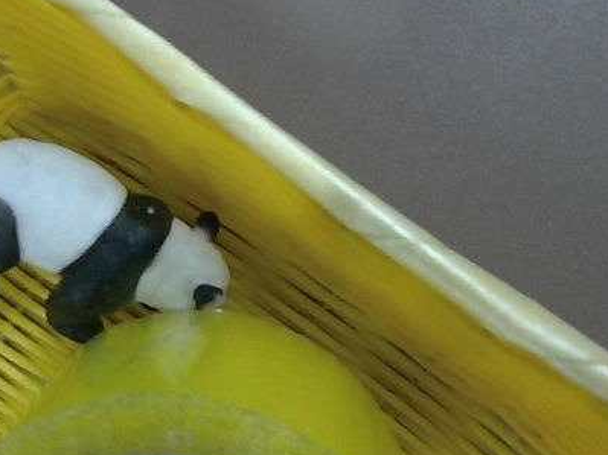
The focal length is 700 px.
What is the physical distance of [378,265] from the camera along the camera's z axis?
16.4 cm

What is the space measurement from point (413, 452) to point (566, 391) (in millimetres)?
66

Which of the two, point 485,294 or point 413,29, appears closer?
point 485,294

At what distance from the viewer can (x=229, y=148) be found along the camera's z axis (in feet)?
0.54

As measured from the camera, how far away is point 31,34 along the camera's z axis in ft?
0.58

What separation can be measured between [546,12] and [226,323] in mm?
139

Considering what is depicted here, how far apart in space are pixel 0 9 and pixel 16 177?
0.05m

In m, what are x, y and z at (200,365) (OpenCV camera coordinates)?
(-0.024, 0.032, 0.160)

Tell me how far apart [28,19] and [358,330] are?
128 mm

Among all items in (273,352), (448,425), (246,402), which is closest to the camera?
(246,402)

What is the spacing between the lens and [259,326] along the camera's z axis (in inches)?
7.42

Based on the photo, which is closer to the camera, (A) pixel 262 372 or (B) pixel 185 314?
(A) pixel 262 372

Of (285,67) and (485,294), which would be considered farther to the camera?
(285,67)

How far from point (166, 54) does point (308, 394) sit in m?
0.08

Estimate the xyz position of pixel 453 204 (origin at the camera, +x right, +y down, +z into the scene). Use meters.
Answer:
(0.046, -0.007, 0.223)

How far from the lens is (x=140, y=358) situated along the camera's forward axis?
0.16 meters

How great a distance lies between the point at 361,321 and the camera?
21.3cm

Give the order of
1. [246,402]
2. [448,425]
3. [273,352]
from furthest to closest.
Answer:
[448,425] > [273,352] > [246,402]

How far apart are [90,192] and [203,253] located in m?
0.04

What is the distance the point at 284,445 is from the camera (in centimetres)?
14.6

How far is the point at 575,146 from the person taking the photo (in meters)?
0.22

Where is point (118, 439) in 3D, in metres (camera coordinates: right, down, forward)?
(-0.039, 0.044, 0.145)

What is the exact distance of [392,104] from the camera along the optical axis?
0.22 m
